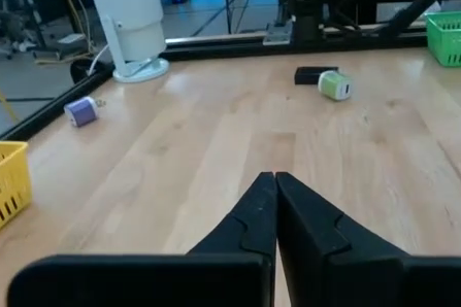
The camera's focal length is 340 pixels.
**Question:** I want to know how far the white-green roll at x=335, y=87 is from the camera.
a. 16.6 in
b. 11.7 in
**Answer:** a.

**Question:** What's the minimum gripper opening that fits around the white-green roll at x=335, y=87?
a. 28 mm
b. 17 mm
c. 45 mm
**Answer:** c.

